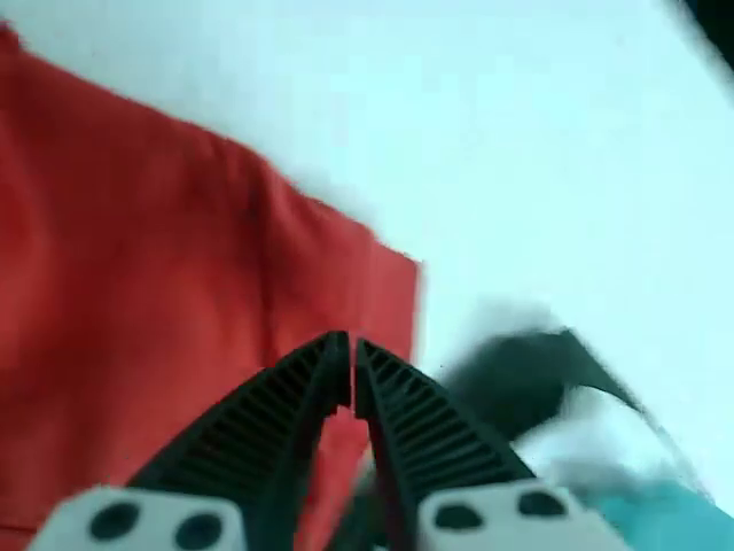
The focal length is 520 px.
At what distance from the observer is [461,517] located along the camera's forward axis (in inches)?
2.94

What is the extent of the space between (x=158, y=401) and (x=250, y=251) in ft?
0.177

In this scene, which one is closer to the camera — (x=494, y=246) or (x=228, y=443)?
(x=228, y=443)

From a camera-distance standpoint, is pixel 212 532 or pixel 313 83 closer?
pixel 212 532

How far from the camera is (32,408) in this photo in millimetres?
148

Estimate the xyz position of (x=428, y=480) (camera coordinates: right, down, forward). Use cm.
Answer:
(0.8, 3.3, 8.4)

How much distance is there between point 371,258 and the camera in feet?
0.602

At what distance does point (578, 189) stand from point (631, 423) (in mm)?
107

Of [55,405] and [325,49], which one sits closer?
[55,405]

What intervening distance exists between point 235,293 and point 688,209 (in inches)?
8.90

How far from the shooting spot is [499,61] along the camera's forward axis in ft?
0.726

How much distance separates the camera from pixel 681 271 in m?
0.257

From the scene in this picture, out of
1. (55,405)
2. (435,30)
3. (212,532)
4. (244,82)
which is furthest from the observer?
(435,30)

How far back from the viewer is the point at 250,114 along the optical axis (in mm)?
178

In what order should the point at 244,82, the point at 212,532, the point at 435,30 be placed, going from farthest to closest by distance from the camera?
the point at 435,30
the point at 244,82
the point at 212,532

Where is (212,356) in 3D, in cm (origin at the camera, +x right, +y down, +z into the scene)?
(-5.3, 2.6, 16.7)

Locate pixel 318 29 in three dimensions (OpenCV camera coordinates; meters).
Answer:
(-0.022, -0.090, 0.189)

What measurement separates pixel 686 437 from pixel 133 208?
10.36 inches

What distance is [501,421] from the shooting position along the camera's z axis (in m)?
0.186

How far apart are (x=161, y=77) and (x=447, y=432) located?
0.143 metres

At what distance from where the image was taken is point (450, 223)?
206 millimetres

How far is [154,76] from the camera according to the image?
0.546ft
